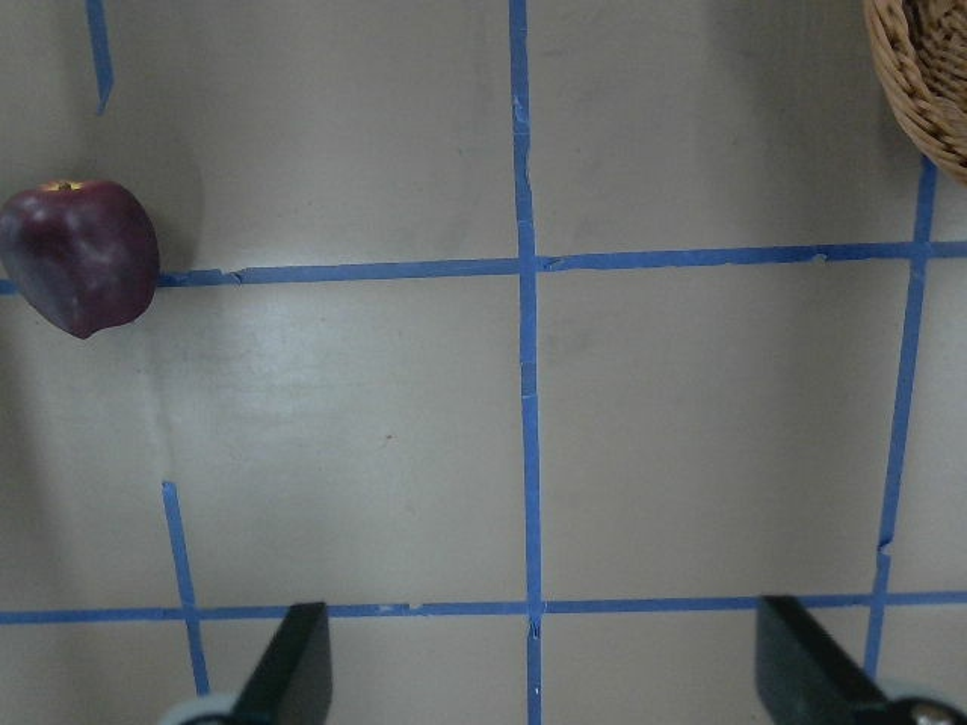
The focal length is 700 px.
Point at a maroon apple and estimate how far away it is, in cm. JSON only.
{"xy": [79, 242], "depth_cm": 36.5}
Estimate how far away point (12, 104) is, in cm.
41.3
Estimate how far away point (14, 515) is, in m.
0.48
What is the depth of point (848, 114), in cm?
40.1
